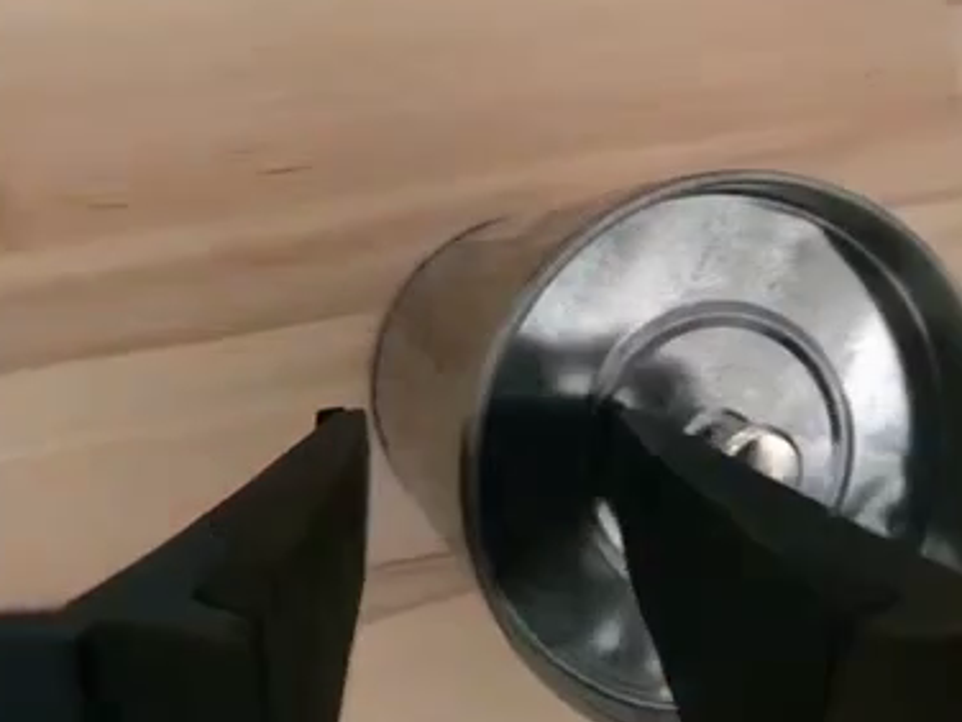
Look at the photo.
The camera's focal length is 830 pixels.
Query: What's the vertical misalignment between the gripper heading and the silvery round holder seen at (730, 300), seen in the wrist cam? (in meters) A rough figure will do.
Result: You need 0.02 metres up.
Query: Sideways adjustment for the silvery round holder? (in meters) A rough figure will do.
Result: 0.03 metres right, approximately.
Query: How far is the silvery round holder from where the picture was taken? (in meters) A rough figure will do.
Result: The depth is 0.11 metres.
